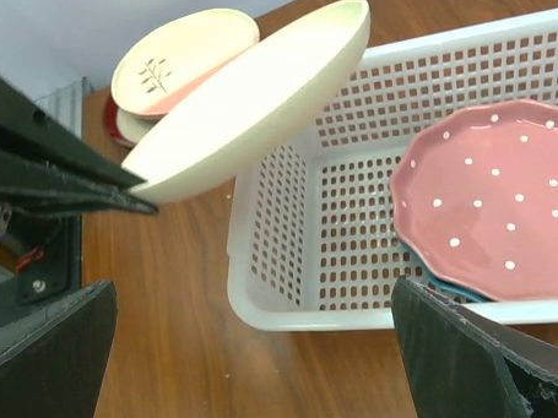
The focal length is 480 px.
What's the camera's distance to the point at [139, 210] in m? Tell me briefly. Maybe 0.274 m.
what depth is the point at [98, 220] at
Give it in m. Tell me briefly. About 0.592 m.
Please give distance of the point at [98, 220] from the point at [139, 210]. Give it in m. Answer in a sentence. They're about 0.350 m apart.
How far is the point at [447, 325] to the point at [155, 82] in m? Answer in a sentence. It's about 0.582 m.
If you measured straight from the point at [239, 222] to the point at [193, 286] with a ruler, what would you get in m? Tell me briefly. Roughly 0.139 m in a straight line.
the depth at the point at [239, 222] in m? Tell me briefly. Estimated at 0.389 m.
